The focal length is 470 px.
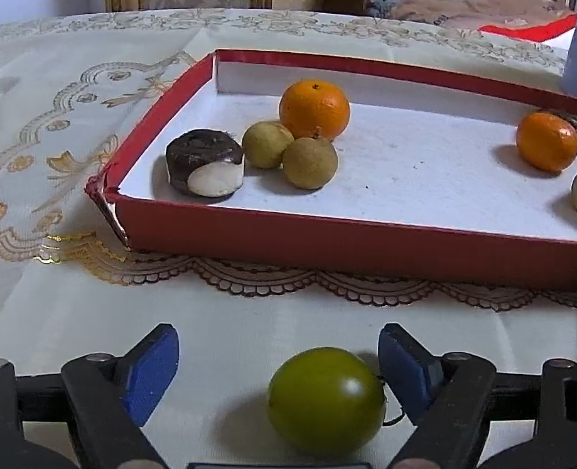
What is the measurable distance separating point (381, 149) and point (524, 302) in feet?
0.450

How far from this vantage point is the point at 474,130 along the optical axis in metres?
0.315

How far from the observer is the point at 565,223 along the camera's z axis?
0.234 m

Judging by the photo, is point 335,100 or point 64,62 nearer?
point 335,100

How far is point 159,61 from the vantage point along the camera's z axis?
40.9 cm

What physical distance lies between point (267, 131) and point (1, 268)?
152 mm

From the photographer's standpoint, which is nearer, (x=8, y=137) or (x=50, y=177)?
(x=50, y=177)

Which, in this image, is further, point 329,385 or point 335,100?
point 335,100

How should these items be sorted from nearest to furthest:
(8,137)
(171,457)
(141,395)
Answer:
(141,395), (171,457), (8,137)

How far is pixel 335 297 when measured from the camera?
0.189 meters

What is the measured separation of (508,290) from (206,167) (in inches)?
5.94

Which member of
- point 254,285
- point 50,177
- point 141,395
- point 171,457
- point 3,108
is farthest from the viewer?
point 3,108

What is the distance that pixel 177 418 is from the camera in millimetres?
141

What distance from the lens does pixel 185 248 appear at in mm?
195

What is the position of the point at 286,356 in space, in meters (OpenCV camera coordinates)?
(-0.001, 0.044, 0.165)

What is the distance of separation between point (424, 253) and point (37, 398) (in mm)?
147

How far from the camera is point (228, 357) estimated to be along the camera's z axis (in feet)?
0.535

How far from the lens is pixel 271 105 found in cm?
32.6

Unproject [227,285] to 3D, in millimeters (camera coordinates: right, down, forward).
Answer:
(-25, 21, 191)

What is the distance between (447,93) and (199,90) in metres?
0.180

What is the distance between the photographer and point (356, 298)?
0.189 m

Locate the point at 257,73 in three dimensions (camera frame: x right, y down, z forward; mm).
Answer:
(-22, -117, 330)

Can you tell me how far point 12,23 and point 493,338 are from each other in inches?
29.23
